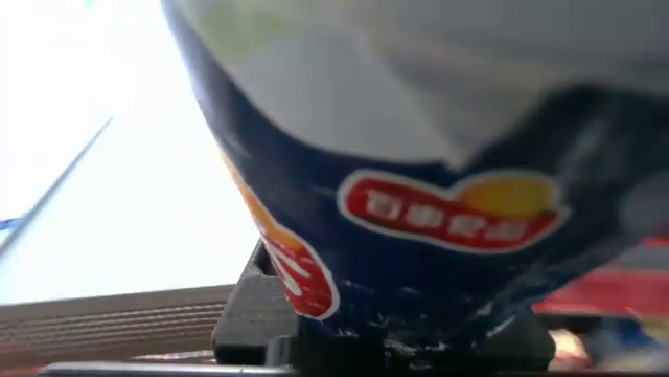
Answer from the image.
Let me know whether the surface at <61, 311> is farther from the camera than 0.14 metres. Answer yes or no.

Yes.

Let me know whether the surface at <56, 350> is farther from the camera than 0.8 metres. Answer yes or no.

No.

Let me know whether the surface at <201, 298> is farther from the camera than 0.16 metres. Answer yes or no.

Yes.

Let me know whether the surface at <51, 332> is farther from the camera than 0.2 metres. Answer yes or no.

Yes.

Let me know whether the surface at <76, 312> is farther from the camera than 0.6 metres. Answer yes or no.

No.

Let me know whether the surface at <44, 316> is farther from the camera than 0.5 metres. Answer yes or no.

No.

